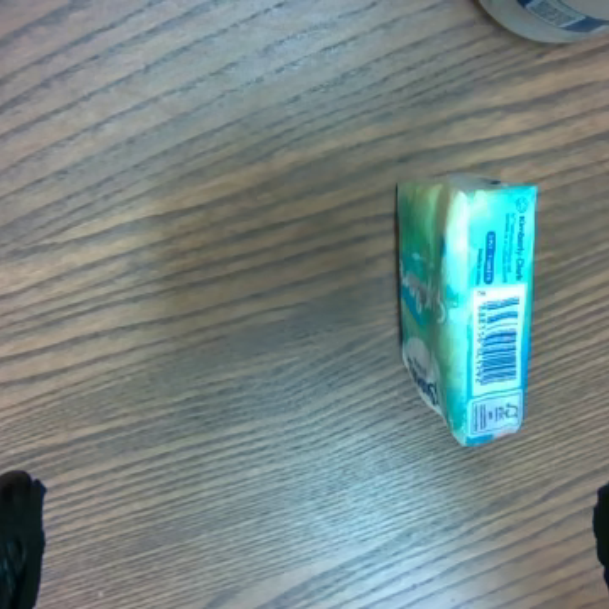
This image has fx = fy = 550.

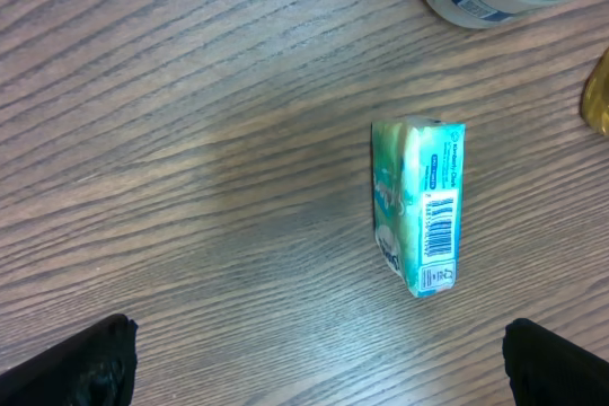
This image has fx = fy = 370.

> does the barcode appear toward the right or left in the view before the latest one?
right
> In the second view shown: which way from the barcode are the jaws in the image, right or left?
left
